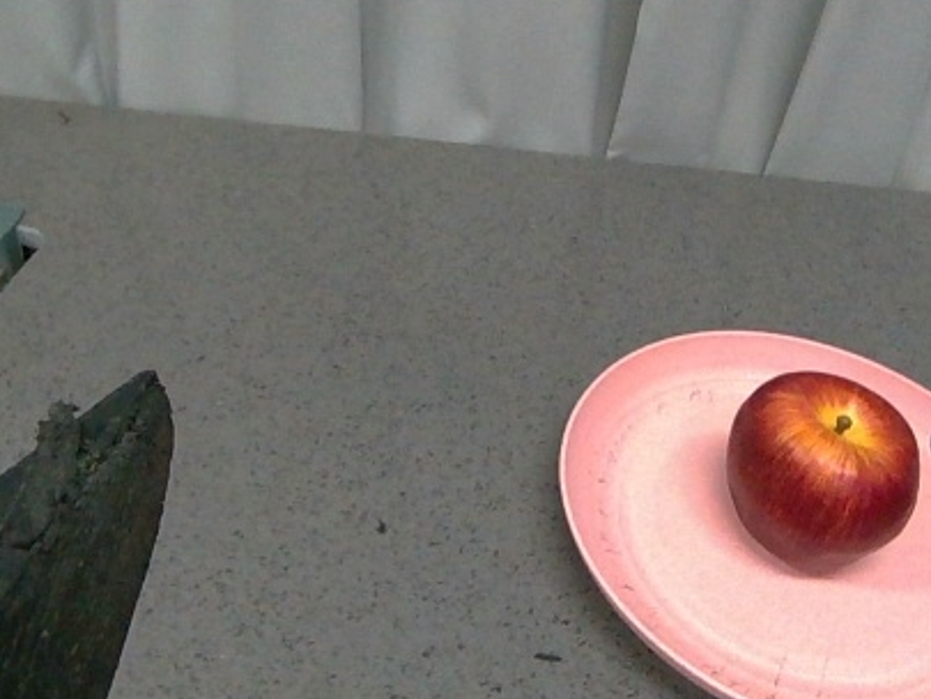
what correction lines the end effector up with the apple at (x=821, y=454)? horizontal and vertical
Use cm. 14 cm right and 20 cm down
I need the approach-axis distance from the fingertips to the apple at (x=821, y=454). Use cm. About 21 cm
